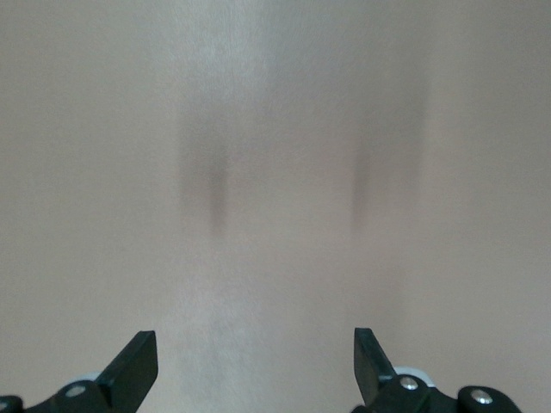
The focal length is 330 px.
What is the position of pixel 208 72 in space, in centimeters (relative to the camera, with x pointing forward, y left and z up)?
(21.4, 4.5, 8.8)

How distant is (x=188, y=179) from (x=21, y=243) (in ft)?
0.39

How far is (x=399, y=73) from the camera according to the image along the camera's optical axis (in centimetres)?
21.9

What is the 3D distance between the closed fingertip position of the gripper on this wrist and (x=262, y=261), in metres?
0.07

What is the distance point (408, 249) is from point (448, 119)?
0.09 meters

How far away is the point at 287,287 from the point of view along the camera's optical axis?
231mm

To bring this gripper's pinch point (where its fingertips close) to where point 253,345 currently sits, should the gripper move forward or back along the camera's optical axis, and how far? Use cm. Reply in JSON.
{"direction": "forward", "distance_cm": 7.0}

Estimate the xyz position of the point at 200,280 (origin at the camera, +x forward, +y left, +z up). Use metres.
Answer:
(0.228, 0.053, -0.048)

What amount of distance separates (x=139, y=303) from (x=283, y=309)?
0.10 meters

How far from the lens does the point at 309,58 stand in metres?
0.21

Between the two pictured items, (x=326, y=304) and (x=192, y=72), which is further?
(x=326, y=304)

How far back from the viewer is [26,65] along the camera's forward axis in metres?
0.21

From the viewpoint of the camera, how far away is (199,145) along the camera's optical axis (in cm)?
21.8

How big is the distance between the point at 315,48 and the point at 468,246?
6.76 inches

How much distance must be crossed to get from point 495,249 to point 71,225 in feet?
0.96

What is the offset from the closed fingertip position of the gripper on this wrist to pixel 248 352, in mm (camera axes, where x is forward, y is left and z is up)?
(71, 11, -38)

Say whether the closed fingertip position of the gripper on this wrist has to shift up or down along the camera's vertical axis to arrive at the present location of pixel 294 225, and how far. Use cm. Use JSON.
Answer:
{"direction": "up", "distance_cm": 5.2}

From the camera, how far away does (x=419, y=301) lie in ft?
0.78

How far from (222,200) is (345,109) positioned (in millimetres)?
101

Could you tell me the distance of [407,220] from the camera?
23.0 cm

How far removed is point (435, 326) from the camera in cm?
23.9

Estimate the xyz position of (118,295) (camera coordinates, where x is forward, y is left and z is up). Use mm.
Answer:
(227, 109, -58)

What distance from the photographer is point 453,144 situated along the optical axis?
0.740ft

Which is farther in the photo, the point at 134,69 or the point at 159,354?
the point at 159,354
